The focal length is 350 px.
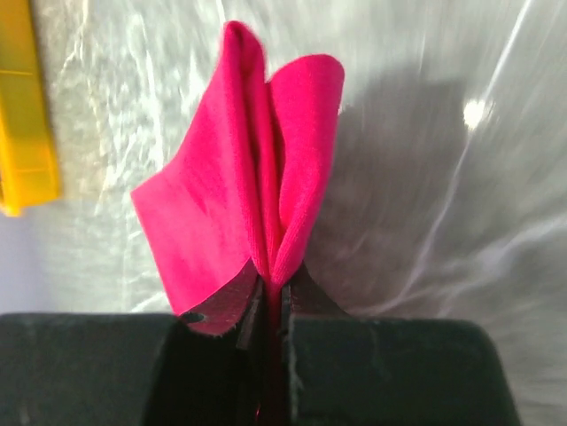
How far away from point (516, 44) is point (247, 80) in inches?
3.99

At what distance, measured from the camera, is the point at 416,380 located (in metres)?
0.030

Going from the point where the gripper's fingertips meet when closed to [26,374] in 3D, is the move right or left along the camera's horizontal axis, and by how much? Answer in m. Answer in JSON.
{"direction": "left", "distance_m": 0.018}

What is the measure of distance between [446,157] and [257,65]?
0.089 meters

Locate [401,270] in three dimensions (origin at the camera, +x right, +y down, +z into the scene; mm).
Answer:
(55, 29, 173)

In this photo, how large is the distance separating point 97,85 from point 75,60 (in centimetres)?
5.7

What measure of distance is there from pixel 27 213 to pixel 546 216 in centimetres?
80.7

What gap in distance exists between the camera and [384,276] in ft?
0.593

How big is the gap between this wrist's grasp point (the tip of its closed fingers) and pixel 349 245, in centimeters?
5.6

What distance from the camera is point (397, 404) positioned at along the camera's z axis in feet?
0.095

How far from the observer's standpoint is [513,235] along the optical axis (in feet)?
0.454

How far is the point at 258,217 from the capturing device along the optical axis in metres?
0.125

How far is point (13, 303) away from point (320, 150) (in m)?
0.819

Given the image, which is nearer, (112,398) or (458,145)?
(112,398)

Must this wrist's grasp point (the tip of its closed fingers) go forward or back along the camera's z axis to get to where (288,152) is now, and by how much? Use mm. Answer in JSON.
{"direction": "back", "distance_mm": 21}

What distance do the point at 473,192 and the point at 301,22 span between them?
0.401ft

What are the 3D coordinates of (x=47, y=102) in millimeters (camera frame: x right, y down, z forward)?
(-332, -148, 469)

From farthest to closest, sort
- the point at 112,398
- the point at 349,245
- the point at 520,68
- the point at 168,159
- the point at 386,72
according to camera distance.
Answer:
1. the point at 168,159
2. the point at 349,245
3. the point at 386,72
4. the point at 520,68
5. the point at 112,398

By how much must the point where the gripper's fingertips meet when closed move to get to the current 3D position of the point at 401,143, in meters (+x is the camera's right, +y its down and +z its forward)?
(0.057, -0.050, 0.012)

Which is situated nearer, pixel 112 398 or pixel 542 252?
pixel 112 398

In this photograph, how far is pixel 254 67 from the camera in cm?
14.2

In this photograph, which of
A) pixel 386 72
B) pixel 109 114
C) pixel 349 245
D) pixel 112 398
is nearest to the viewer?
pixel 112 398

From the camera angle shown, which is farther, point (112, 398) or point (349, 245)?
point (349, 245)

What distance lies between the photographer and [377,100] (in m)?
0.164

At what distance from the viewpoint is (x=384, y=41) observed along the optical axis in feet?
0.514

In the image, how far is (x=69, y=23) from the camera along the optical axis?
37.5 cm

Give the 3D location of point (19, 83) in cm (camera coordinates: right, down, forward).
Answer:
(-34.8, -16.3, 44.1)
